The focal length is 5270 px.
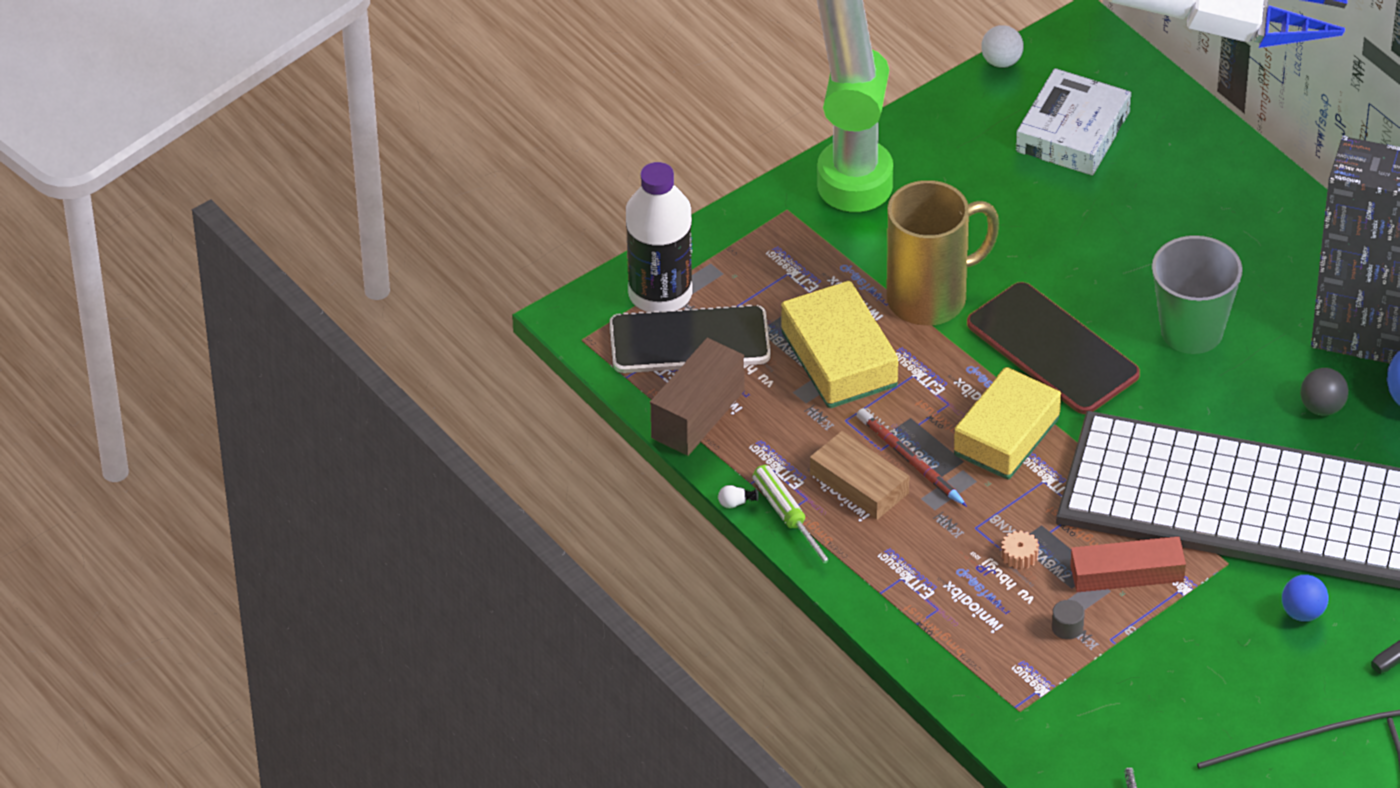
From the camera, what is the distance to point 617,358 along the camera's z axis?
4.790 m

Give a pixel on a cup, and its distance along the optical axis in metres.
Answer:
(1195, 291), 4.819 metres

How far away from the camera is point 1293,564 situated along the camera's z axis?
4615 mm

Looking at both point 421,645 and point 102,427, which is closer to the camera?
point 421,645

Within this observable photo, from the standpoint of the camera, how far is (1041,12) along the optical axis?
20.137 feet

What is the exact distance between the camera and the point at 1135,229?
4.906m

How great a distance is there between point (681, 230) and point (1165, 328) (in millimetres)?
449

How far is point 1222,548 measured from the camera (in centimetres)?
462.4

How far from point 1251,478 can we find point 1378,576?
15.3cm

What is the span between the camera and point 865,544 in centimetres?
464.6

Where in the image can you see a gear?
(1019, 550)

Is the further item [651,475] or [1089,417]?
[651,475]

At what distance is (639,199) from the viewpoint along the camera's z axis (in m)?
4.760

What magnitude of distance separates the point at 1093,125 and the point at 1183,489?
0.450 metres

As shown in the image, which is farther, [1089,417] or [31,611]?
[31,611]

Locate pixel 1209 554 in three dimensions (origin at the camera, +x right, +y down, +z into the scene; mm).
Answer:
(448, 141, 4633)

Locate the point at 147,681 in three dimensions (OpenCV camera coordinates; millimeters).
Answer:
(-574, 299, 5473)

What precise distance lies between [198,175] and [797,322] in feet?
4.525

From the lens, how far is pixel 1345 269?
4716 millimetres
